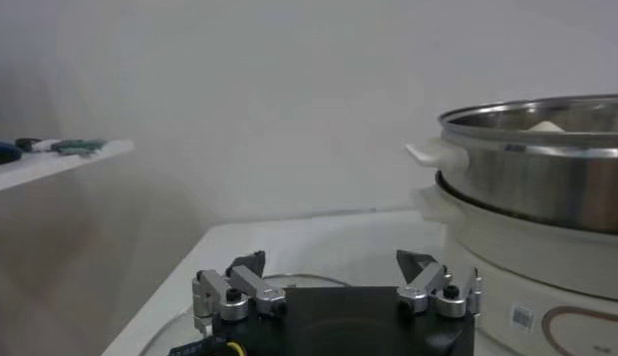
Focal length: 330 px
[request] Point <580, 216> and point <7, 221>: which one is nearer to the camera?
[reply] point <580, 216>
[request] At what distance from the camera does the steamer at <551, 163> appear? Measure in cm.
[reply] 23.6 centimetres
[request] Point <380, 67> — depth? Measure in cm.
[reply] 61.1 centimetres
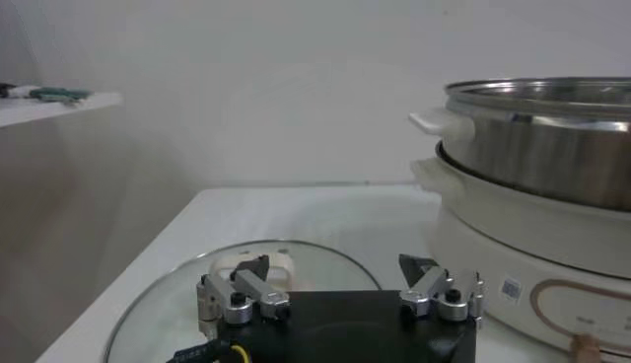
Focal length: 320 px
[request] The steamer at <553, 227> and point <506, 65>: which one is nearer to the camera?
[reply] the steamer at <553, 227>
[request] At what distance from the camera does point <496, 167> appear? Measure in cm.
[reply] 27.8 centimetres
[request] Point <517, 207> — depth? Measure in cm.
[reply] 27.0 centimetres
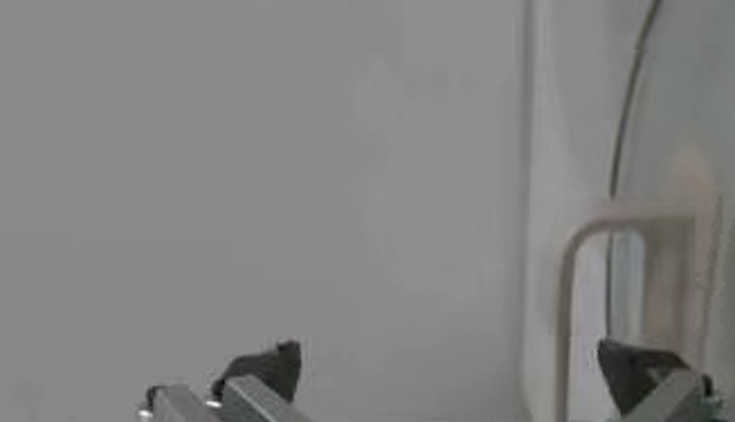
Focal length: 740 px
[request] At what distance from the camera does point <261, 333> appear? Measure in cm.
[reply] 61.0 centimetres
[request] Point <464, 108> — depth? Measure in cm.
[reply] 56.8 centimetres
